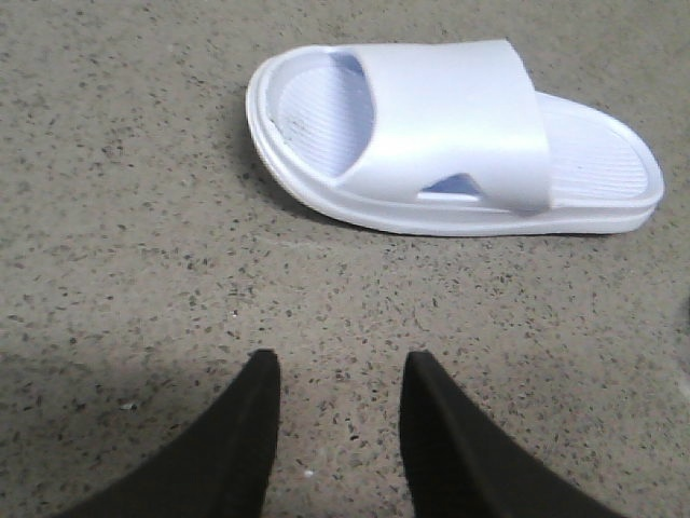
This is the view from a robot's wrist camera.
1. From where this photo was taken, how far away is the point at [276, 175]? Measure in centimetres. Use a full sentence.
The point at [276, 175] has a depth from the camera of 21.0 centimetres.
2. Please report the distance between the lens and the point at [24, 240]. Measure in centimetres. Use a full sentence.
The point at [24, 240] lies at roughly 18.5 centimetres from the camera.
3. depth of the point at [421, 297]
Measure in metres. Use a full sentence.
The z-distance from the camera to the point at [421, 297] is 0.237 metres.
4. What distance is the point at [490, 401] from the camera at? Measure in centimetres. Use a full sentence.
The point at [490, 401] has a depth from the camera of 22.4 centimetres.
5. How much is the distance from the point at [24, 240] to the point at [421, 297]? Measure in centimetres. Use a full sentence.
The straight-line distance between the point at [24, 240] and the point at [421, 297] is 15.5 centimetres.
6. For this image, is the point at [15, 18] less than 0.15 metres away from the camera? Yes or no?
No.
